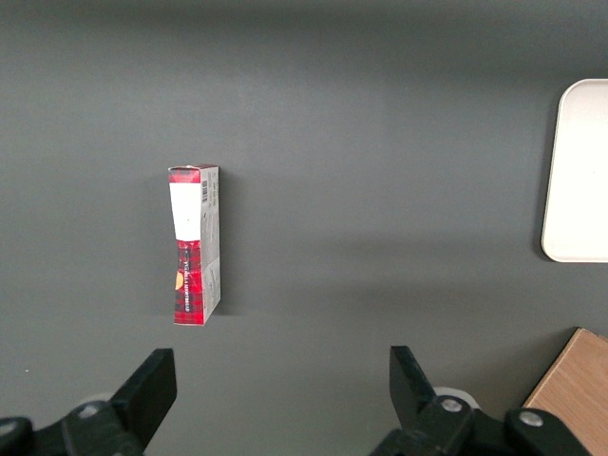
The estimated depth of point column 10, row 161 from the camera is 517 millimetres.
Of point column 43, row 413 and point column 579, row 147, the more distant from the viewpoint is point column 43, row 413.
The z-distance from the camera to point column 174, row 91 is 504 millimetres.
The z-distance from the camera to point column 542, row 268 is 562 millimetres.
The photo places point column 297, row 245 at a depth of 549 millimetres.
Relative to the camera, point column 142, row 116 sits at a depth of 509 millimetres.
